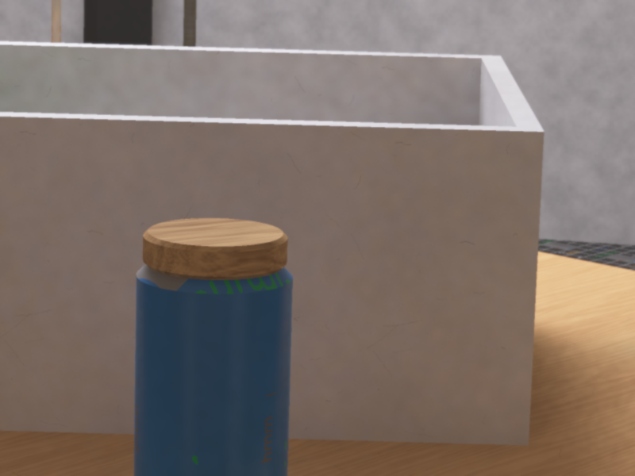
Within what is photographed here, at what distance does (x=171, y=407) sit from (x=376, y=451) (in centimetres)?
22.6

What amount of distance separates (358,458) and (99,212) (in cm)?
18.7

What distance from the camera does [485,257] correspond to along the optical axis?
1.200m

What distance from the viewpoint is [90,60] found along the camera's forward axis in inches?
57.79

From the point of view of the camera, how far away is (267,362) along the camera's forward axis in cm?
100.4

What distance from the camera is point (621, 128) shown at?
15.210 ft

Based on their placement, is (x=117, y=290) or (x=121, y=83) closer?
(x=117, y=290)

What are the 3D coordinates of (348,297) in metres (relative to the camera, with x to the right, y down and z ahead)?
(0.016, 0.031, 1.205)

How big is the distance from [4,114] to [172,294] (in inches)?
9.45

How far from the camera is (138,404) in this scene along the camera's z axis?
101.9 centimetres

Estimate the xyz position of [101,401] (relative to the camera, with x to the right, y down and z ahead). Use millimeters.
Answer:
(-115, 87, 1217)

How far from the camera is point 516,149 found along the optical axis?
1188 millimetres

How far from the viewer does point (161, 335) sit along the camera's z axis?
0.998 m

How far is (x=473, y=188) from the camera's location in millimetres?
1193

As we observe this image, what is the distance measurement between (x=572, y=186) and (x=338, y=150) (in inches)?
138.90

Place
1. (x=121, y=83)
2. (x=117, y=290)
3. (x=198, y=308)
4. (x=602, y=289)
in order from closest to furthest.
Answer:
(x=198, y=308), (x=117, y=290), (x=121, y=83), (x=602, y=289)

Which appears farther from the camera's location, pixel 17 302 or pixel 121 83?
pixel 121 83

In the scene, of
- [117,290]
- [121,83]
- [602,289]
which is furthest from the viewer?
[602,289]

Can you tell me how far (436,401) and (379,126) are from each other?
0.151 metres

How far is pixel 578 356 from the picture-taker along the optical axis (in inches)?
55.35

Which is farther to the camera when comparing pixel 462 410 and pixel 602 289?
pixel 602 289

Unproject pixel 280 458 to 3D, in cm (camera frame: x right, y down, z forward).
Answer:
(-1.7, 9.9, 102.3)

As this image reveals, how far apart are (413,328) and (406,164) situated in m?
0.088
